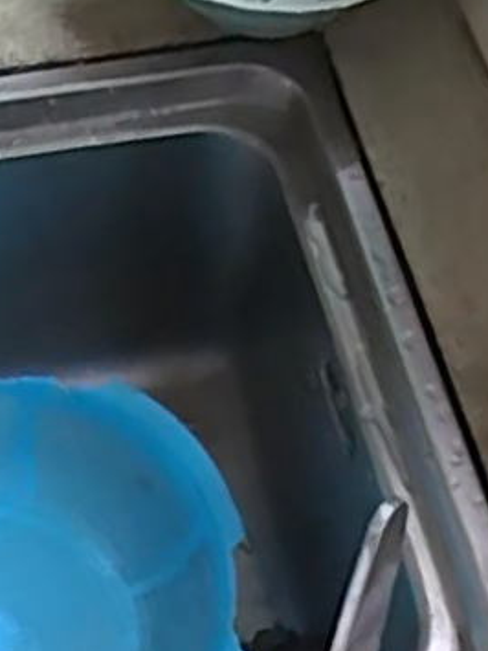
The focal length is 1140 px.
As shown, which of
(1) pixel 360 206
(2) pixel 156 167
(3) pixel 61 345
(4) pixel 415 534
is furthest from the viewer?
(3) pixel 61 345

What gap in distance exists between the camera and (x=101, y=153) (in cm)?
58.4

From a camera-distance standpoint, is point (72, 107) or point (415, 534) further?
point (72, 107)

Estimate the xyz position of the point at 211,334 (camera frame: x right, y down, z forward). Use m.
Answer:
(-0.020, 0.006, 0.700)

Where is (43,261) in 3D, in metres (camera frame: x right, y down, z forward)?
(-0.112, -0.036, 0.635)

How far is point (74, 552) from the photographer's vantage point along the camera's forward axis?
656 millimetres

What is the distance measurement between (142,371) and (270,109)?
0.693 ft

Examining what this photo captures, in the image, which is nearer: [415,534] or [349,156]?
[415,534]

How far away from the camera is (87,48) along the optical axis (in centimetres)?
58.0

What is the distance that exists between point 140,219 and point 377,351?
182 mm

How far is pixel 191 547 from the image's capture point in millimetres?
619

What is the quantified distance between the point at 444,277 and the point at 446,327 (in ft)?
0.086

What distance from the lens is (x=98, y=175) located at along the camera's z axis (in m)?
0.594

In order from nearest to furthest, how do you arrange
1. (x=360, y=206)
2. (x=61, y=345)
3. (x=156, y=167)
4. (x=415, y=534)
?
(x=415, y=534), (x=360, y=206), (x=156, y=167), (x=61, y=345)

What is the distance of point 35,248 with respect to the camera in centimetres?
62.5

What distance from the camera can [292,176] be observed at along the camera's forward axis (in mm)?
563

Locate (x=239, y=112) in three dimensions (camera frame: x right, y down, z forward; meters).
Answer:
(-0.003, -0.106, 0.582)

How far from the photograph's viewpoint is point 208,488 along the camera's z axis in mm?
592

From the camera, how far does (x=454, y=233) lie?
0.527 metres

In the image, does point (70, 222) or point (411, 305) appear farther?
point (70, 222)

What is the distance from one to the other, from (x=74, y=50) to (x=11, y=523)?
27.0 cm

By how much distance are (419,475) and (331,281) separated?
0.362ft

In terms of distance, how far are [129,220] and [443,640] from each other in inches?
11.50
